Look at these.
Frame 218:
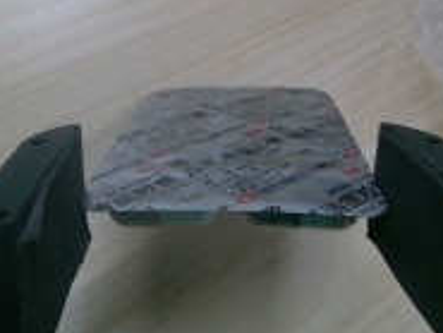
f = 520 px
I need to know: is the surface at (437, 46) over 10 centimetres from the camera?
yes
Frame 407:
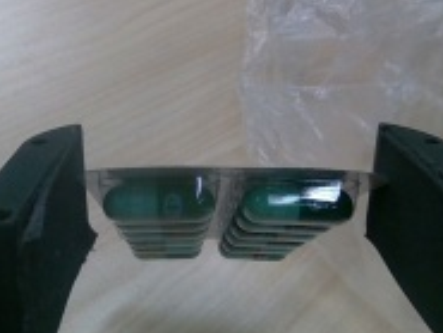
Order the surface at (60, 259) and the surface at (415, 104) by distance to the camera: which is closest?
the surface at (60, 259)
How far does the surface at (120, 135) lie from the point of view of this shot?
23.5 centimetres
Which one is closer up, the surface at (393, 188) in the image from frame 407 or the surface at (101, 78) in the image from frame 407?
the surface at (393, 188) in the image from frame 407
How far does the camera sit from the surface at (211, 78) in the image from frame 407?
27.1 centimetres
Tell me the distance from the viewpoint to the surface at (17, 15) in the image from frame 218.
18.0 centimetres
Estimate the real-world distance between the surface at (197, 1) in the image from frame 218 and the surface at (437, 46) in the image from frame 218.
9.0 centimetres
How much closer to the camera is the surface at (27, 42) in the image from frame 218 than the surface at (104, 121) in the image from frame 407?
6.2 centimetres
